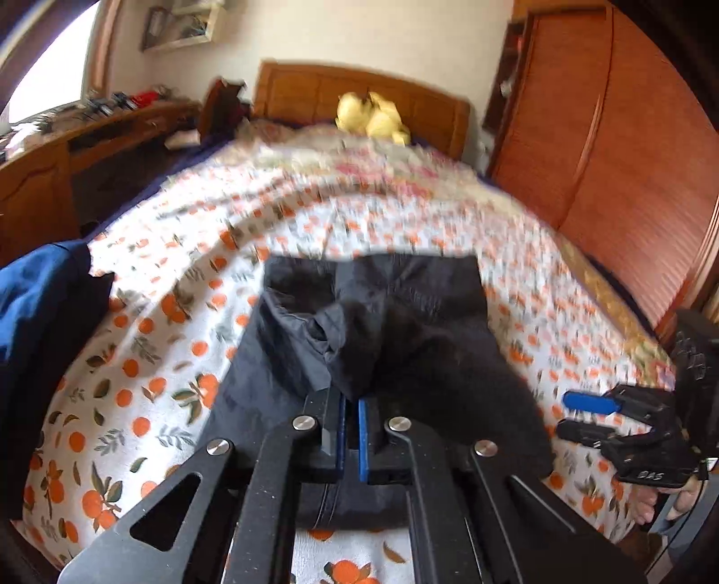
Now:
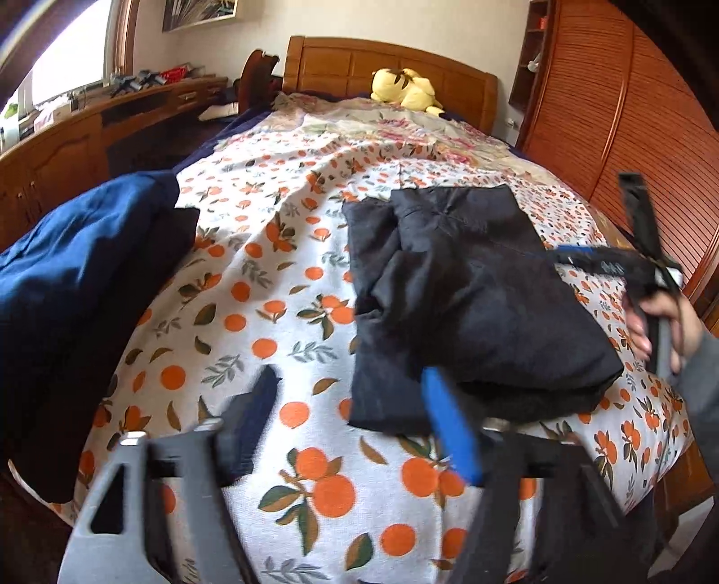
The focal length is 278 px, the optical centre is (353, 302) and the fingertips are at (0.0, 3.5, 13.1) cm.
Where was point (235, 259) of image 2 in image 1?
[129, 336]
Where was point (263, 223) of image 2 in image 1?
[164, 292]
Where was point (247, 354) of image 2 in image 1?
[128, 430]
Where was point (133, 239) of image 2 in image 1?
[48, 317]
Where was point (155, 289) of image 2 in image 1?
[71, 357]
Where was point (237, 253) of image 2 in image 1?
[132, 328]
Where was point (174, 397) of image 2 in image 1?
[77, 458]
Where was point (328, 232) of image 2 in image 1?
[225, 300]
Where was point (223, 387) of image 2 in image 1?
[108, 456]
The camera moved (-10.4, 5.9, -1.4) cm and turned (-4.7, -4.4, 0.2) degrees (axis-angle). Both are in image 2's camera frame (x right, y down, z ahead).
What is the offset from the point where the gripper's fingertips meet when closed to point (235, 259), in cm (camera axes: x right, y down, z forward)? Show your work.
Match in image 1: (129, 336)
Lens distortion: too large to triangulate
Depth ≈ 25.6 cm
Right of the camera ≈ -11.6 cm
Down from the camera ≈ -4.3 cm
Offset = (right, down, depth) - fingertips = (-11.6, -4.3, 25.6) - (0.0, 3.5, 13.1) = (-11.6, -7.8, 12.5) cm
Between the fingers? no
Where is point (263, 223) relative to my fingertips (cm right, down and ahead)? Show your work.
Match in image 1: (164, 292)
Lens distortion: too large to triangulate
Depth ≈ 30.0 cm
Right of the camera ≈ -10.3 cm
Down from the camera ≈ -9.2 cm
Offset = (right, down, depth) - fingertips = (-10.3, -9.2, 30.0) - (0.0, 3.5, 13.1) = (-10.3, -12.7, 16.9) cm
Between the fingers? no
